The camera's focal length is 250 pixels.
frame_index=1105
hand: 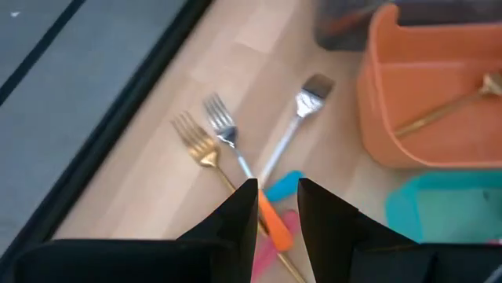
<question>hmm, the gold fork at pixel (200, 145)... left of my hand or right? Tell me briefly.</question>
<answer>Going by the photo, left.</answer>
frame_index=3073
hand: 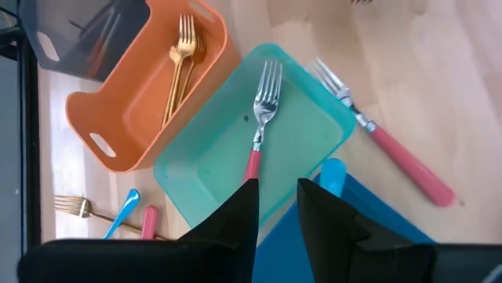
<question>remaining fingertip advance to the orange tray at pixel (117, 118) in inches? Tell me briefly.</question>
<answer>Looks like 10.0 inches.</answer>
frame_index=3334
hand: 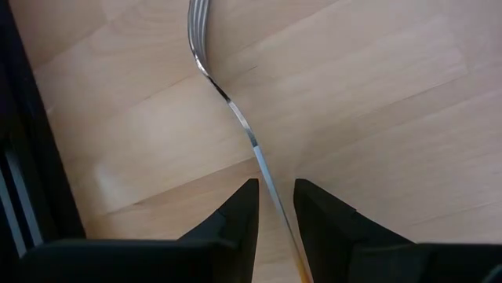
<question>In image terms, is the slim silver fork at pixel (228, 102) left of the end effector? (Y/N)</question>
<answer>Y</answer>
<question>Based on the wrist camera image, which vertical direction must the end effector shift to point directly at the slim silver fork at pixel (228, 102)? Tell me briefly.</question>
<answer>Up from the camera's view.</answer>
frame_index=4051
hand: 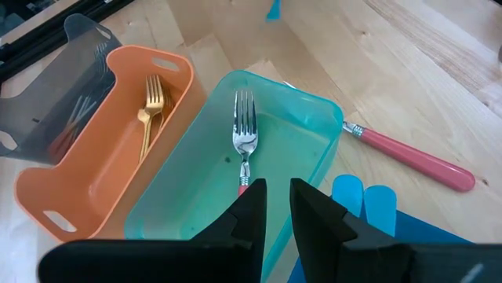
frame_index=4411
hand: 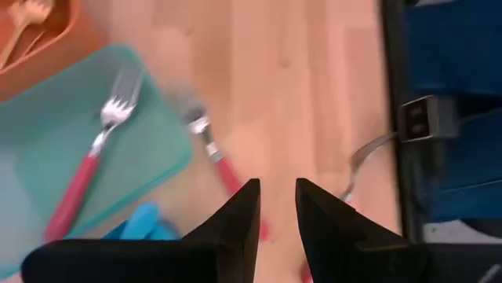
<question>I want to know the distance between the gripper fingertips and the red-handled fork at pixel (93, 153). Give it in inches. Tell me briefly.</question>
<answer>Estimated at 8.7 inches.</answer>
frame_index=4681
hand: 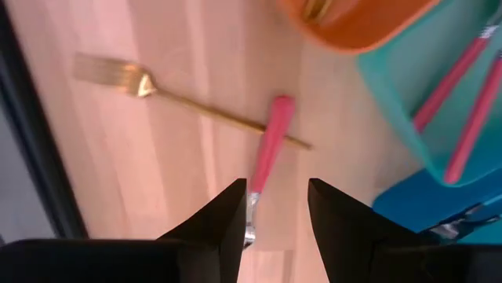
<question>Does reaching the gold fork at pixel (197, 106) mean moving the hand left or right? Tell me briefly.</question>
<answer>left</answer>
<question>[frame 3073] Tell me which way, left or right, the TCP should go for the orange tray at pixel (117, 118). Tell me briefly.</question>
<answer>Left, that's it.</answer>
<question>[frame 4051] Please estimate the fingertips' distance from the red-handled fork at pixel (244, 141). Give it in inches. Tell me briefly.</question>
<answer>6.4 inches from the fingertips.</answer>
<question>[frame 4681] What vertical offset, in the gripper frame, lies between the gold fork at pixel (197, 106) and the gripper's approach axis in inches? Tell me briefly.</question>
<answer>You need 0.3 inches up.</answer>
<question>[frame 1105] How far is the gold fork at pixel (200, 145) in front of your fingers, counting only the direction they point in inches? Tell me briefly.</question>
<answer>Something like 6.1 inches.</answer>
